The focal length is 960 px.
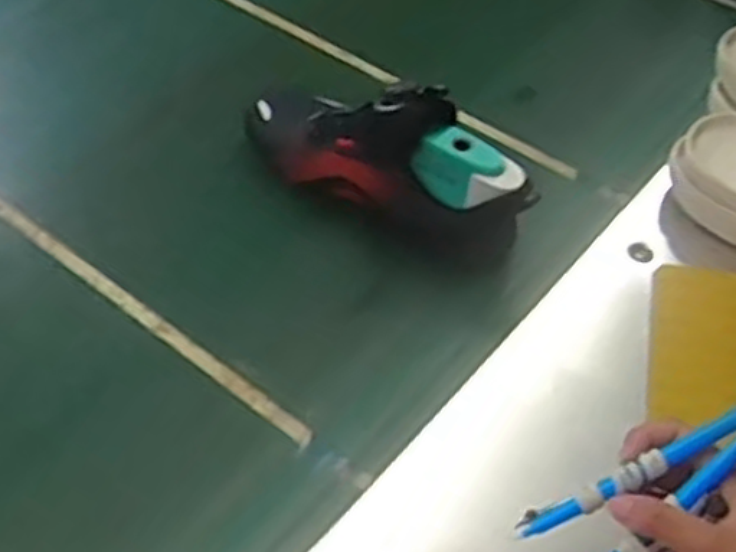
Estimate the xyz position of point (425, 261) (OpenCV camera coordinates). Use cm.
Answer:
(4.2, -1.1, 70.4)

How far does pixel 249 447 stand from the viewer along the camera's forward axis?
62.1 cm

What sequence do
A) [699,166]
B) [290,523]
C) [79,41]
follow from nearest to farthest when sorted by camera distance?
[290,523], [699,166], [79,41]

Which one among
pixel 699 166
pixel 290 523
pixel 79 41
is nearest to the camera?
pixel 290 523

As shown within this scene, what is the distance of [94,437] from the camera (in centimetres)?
65.0

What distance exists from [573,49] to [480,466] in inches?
21.77

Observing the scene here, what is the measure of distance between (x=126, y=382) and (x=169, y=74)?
32.1cm

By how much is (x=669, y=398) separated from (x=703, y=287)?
0.284 feet

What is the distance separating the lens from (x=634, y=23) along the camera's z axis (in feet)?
3.132

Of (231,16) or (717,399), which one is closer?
(717,399)

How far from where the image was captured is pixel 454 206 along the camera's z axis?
2.185 feet

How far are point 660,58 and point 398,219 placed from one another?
1.307 ft

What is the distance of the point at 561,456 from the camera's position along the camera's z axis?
1.946 feet

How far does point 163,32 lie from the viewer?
2.897 feet

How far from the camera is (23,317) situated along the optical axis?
70.6 centimetres

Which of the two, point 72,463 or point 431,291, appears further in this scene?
point 431,291

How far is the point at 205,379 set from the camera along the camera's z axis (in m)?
0.653

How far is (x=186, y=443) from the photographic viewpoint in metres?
0.635

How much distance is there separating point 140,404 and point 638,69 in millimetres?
592

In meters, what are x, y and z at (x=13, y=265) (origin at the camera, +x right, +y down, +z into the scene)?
(-0.258, -0.008, 0.725)

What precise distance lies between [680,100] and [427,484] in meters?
0.529

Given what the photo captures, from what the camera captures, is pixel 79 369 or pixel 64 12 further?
pixel 64 12

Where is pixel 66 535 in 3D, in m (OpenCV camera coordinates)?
(-0.183, 0.157, 0.614)
